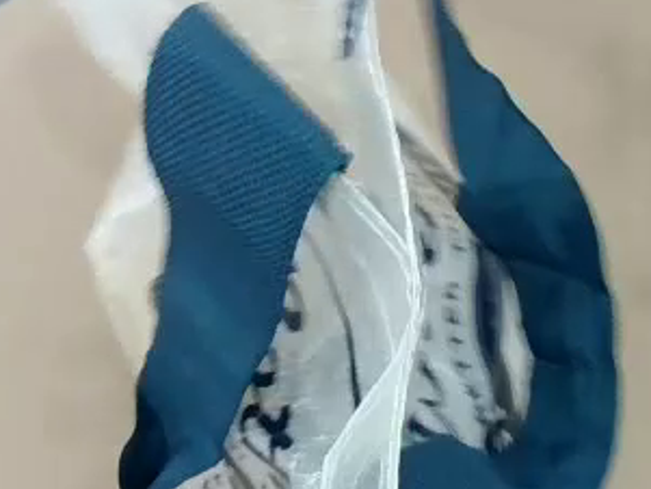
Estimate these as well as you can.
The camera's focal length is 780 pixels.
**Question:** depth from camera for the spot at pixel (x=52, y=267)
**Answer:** Its depth is about 39.4 cm.

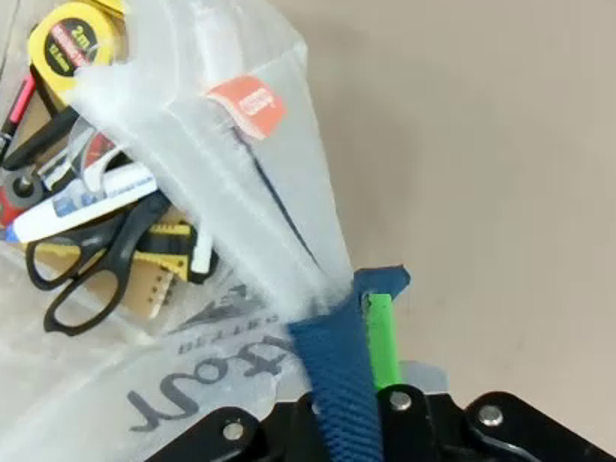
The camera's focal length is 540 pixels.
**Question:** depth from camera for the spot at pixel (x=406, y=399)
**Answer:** Its depth is about 10.4 cm.

